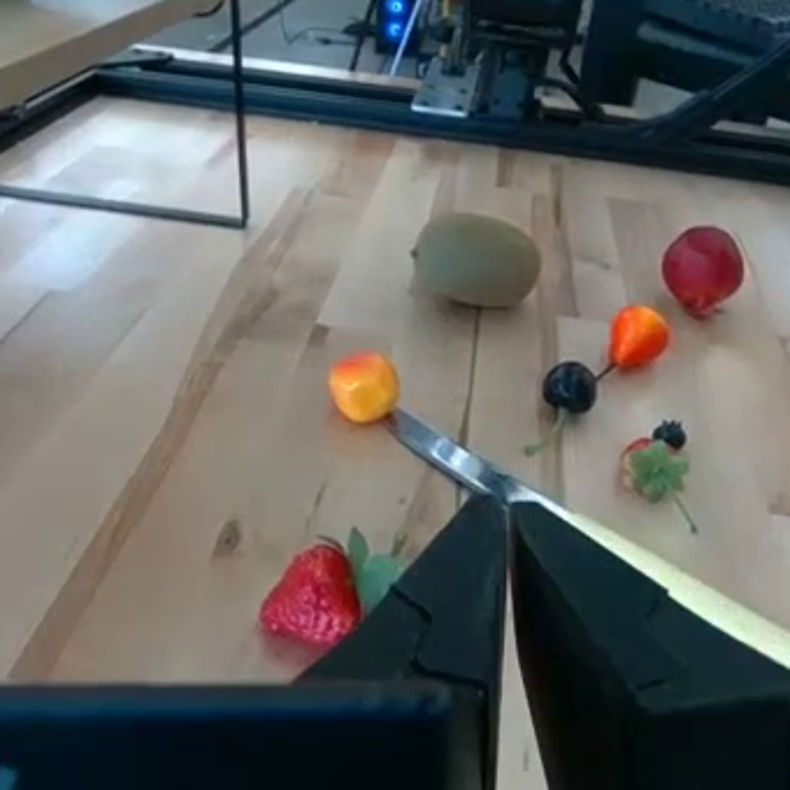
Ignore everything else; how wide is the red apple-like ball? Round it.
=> Roughly 2 in.
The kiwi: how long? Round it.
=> 3 in, roughly.
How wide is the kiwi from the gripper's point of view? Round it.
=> I'd estimate 2 in.
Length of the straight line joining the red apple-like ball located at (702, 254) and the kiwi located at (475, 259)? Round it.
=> Roughly 5 in.
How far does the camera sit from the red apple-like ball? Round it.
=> The red apple-like ball sits about 17 in away.
